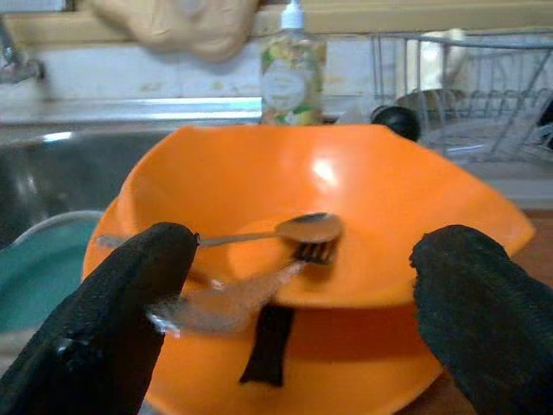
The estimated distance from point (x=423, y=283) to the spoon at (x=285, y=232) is 5 in.
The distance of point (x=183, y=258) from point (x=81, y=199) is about 20 in.
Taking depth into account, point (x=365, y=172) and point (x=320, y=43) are 9 in apart.
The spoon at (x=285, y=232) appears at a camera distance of 9 in.
